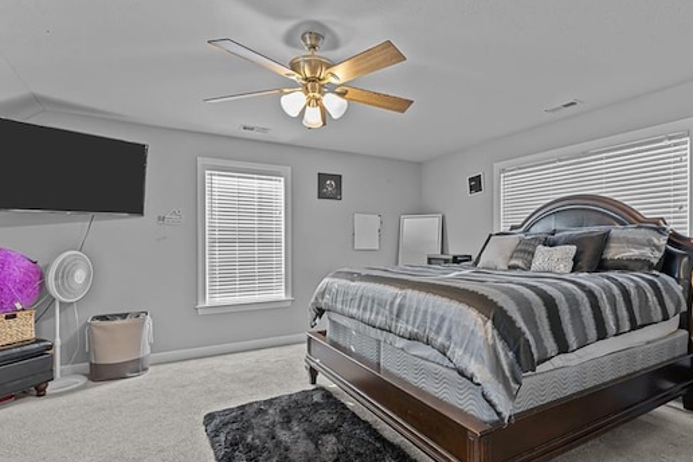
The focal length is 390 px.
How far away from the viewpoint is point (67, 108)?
3748mm

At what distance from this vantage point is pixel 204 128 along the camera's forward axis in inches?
170

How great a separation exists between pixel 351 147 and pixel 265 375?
116 inches

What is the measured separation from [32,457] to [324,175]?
151 inches

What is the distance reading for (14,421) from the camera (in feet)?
9.30

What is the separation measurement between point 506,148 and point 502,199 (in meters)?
0.60

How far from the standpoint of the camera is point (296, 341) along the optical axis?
4.93 meters

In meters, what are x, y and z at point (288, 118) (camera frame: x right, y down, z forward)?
(-0.56, -1.10, 3.97)

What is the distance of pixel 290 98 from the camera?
2460 millimetres

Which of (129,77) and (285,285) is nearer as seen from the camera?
(129,77)

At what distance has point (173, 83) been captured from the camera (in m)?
3.15

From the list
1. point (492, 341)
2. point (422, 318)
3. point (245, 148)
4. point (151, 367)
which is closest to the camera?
point (492, 341)

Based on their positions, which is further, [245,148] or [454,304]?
[245,148]

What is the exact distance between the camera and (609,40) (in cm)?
232

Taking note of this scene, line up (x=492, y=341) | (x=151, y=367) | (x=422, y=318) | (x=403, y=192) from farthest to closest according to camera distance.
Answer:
(x=403, y=192)
(x=151, y=367)
(x=422, y=318)
(x=492, y=341)

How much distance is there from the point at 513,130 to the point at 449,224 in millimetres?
1576

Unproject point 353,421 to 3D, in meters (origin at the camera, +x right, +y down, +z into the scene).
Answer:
(0.06, 1.29, 2.58)

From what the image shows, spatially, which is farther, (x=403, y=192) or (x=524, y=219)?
(x=403, y=192)

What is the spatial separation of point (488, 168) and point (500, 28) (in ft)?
8.88

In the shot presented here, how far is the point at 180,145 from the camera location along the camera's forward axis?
442cm

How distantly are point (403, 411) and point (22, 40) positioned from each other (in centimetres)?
311

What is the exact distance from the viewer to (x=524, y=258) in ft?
10.7

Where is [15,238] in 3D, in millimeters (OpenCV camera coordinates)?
(-2933, 78, 3714)
